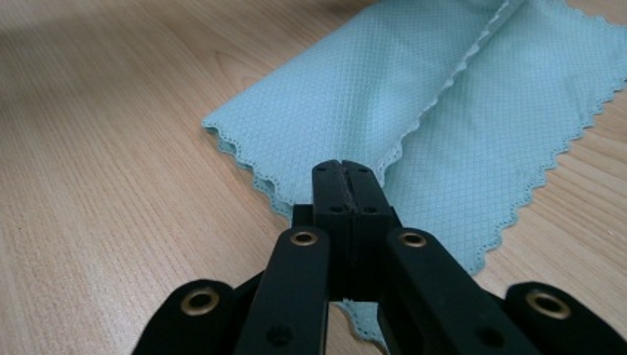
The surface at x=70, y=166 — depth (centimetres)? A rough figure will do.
14 centimetres
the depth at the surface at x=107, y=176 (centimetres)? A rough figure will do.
14 centimetres
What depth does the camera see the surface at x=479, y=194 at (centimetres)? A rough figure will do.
14 centimetres
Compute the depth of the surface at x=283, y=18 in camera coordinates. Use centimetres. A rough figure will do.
22 centimetres
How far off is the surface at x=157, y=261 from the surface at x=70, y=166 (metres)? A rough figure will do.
0.07 metres
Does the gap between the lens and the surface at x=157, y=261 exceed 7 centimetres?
yes
